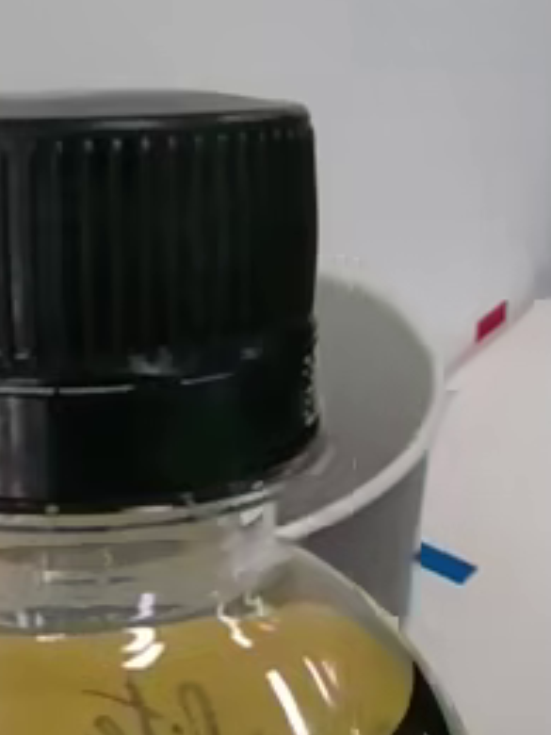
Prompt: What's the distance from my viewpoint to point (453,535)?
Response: approx. 68.4 cm

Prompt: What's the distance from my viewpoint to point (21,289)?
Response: approx. 7.8 cm

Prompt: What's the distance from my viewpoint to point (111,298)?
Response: approx. 7.9 cm

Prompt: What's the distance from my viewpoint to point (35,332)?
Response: approx. 7.8 cm

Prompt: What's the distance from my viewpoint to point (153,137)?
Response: approx. 7.9 cm

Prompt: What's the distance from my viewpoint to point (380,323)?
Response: approx. 46.8 cm

